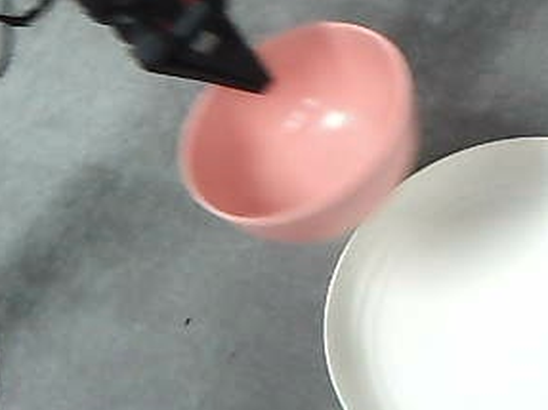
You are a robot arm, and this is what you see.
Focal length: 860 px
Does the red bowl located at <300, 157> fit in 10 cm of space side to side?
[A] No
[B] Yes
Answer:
A
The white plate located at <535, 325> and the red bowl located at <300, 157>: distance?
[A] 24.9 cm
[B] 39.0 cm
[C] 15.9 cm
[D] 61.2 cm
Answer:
C
